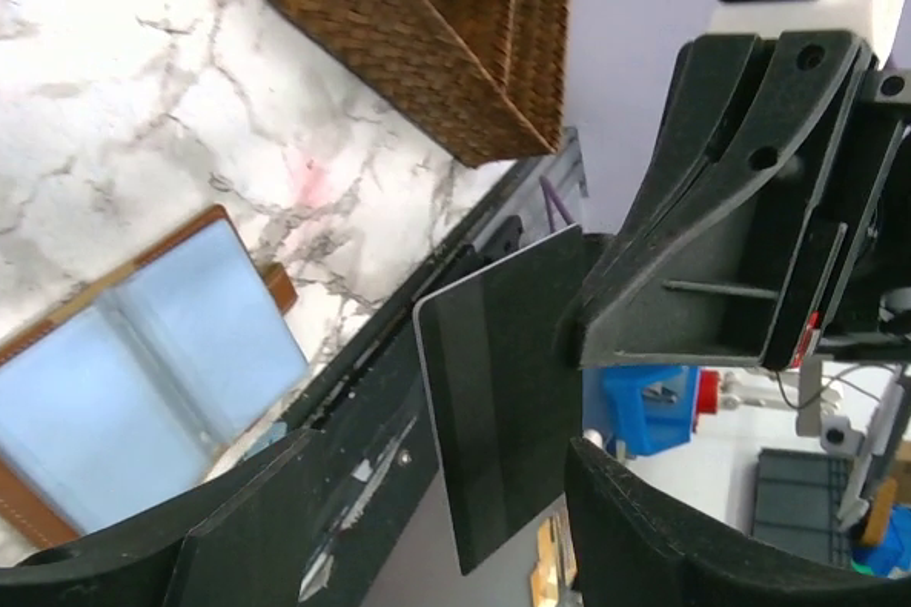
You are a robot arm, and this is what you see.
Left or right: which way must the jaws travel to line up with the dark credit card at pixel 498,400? right
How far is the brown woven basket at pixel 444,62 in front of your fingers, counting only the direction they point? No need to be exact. 30 centimetres
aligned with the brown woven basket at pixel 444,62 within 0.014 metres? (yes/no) no
